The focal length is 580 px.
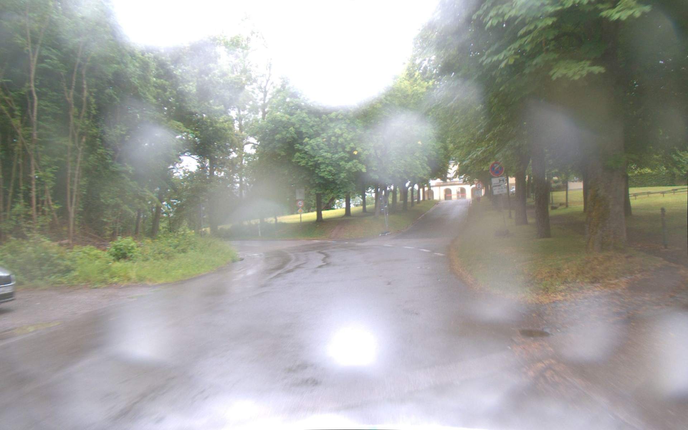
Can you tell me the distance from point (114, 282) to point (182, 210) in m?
56.5

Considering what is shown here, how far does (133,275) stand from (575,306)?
12965 millimetres

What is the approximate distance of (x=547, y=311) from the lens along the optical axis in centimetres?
892

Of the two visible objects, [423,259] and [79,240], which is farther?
[79,240]

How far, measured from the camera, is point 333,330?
26.7 ft

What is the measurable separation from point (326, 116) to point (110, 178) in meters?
18.5

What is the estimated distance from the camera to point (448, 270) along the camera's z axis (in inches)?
648

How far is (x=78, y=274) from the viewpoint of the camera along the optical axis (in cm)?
1672

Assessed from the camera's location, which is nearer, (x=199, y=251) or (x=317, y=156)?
(x=199, y=251)

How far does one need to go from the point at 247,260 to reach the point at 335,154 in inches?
812

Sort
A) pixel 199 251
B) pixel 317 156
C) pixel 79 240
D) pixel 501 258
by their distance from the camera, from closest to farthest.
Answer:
pixel 501 258 < pixel 79 240 < pixel 199 251 < pixel 317 156

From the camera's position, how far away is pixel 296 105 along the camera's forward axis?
46876mm

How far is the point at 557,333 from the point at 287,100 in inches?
1639

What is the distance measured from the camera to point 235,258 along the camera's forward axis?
27884 millimetres

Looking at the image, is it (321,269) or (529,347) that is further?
(321,269)

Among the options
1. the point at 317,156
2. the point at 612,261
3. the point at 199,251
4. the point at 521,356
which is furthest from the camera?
the point at 317,156

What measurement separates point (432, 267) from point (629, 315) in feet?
30.4

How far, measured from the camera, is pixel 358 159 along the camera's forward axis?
5122cm

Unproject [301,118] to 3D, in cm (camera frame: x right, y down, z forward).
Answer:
(-381, -695, 4539)

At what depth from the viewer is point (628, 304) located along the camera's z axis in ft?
28.2

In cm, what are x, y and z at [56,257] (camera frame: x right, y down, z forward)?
(-883, 131, 1743)

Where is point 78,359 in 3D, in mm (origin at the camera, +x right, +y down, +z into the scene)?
(-3294, 1710, 7020)

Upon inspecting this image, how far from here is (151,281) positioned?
56.0 feet
